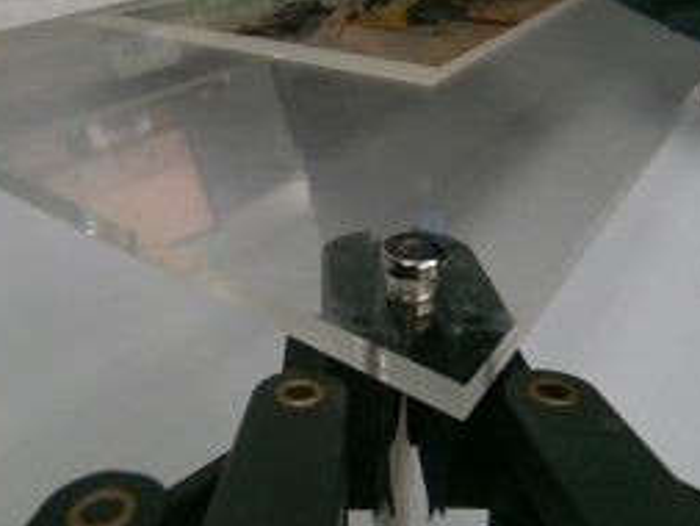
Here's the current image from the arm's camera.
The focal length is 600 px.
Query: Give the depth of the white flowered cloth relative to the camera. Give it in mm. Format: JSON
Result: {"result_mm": null}
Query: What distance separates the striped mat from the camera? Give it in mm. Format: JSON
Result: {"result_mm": null}
Query: Give the pixel coordinates of the silver corner magnet. Format: JSON
Result: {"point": [413, 269]}
